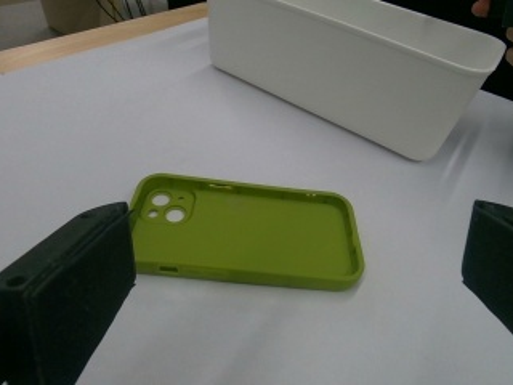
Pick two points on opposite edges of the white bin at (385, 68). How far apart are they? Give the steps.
Real size ≈ 25.6 cm
Edge pixels: (208, 16), (467, 102)
Size in pixels = √((467 - 208)² + (102 - 16)²) = 273 px
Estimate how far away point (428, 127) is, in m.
0.288
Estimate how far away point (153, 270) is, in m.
0.205
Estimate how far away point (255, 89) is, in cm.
37.8
